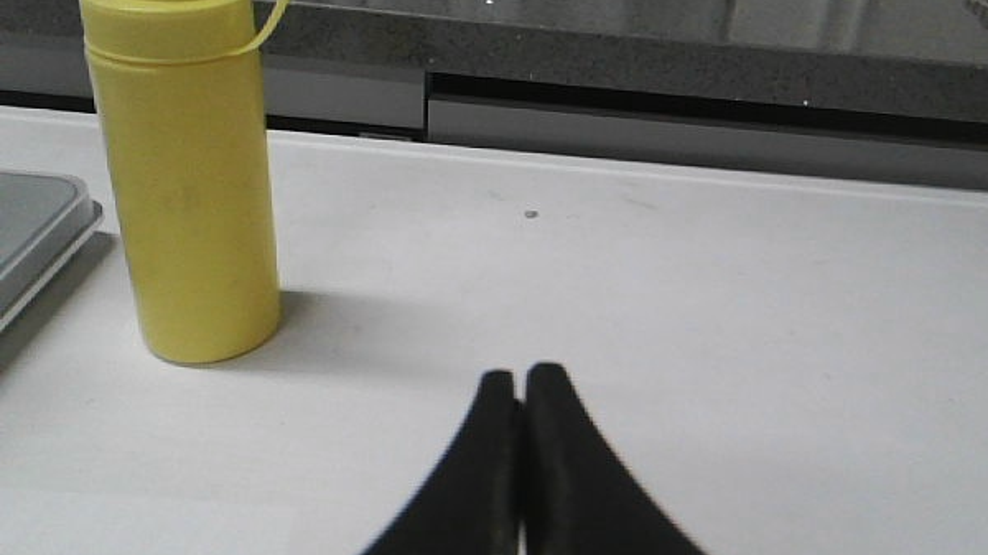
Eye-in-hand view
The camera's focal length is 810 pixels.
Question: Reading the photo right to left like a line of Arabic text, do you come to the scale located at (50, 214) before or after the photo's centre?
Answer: after

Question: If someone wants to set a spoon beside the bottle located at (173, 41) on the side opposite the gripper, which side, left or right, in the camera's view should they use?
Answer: left

